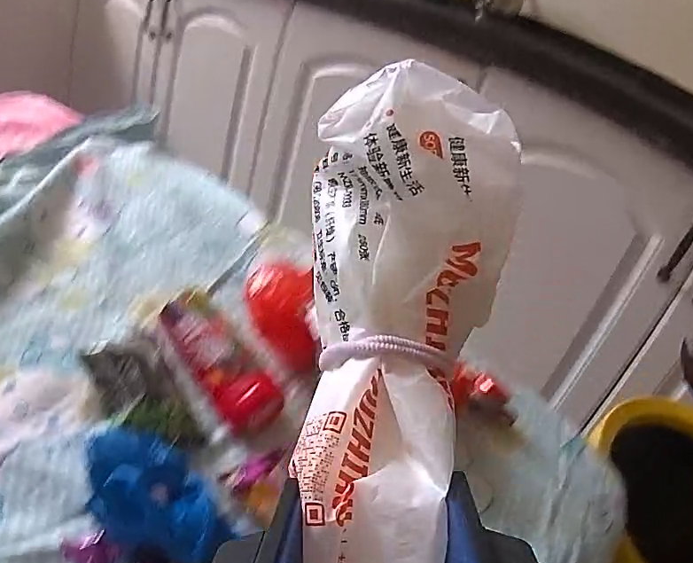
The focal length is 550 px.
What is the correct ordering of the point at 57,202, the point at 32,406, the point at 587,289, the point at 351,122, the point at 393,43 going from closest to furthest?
the point at 351,122, the point at 32,406, the point at 57,202, the point at 587,289, the point at 393,43

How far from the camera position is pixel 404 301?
0.432 feet

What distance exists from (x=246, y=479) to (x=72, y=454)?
8.9 centimetres

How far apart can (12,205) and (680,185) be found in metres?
0.75

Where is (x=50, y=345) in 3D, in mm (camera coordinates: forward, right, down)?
(283, -173, 31)

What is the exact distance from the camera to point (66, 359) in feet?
0.91

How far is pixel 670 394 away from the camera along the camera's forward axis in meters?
0.72

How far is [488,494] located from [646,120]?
57.8cm

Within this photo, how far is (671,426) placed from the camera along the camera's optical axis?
0.47 meters

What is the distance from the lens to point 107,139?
1.649 ft

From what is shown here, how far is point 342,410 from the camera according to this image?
118mm

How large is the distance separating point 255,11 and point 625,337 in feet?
2.91

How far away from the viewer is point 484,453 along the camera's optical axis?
30.2 centimetres

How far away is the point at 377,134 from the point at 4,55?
1569mm

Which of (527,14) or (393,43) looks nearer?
(393,43)

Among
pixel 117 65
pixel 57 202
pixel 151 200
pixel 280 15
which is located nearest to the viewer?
pixel 57 202

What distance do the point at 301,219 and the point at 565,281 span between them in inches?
20.71

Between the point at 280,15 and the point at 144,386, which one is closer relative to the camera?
the point at 144,386

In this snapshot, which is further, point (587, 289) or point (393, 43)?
point (393, 43)

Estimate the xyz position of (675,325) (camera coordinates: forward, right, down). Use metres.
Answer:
(0.689, 0.477, 0.049)

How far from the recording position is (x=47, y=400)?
9.92 inches

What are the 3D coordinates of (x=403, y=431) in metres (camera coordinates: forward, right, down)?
(0.115, 0.012, 0.032)

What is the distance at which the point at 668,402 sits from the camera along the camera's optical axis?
1.575 ft
